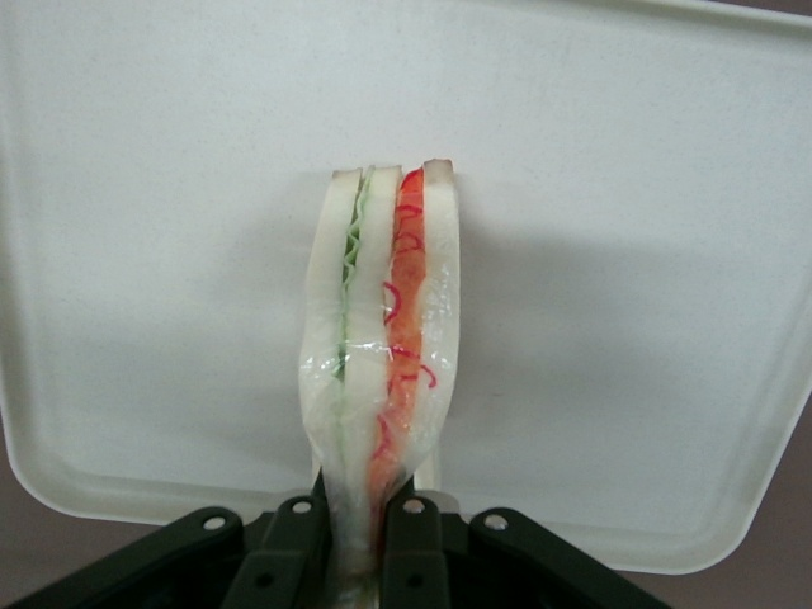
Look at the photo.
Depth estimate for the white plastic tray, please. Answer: 23.8 cm
